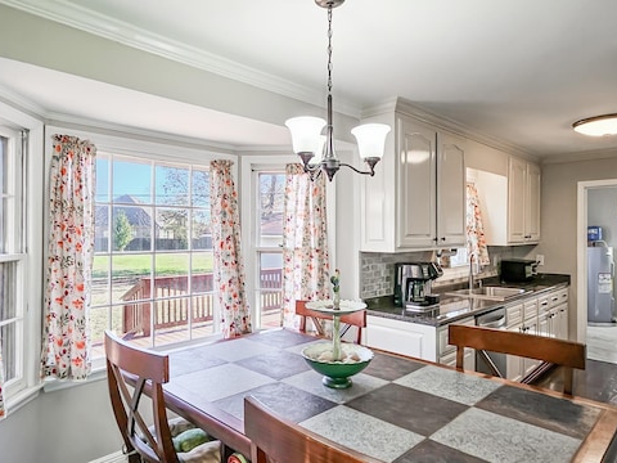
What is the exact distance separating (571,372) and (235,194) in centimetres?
231

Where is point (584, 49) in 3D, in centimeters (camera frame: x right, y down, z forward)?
(139, -92, 218)

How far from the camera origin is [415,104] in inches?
119

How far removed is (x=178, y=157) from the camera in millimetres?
2945

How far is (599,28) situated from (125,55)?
216 centimetres

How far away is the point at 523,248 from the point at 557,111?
8.38ft

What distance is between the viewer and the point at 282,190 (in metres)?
3.30

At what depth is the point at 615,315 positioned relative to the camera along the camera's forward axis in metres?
6.62

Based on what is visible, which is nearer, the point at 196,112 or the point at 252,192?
the point at 196,112

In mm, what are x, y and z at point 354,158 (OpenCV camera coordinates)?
(342, -550, 3194)

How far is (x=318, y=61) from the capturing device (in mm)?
2240

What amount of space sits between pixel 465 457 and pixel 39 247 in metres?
2.31

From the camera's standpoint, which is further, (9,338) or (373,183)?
(373,183)

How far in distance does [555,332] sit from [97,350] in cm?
443

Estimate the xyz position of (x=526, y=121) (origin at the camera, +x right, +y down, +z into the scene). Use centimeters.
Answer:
(179, -91, 354)

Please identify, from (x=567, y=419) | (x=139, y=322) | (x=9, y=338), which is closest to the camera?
(x=567, y=419)

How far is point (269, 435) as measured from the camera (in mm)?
897

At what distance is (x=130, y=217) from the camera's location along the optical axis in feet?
9.10

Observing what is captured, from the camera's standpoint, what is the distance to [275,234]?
3293 mm

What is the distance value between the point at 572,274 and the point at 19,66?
5.52 metres

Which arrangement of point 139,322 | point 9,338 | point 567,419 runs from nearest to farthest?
point 567,419 < point 9,338 < point 139,322

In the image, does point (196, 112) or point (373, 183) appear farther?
point (373, 183)

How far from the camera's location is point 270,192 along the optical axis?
330 cm
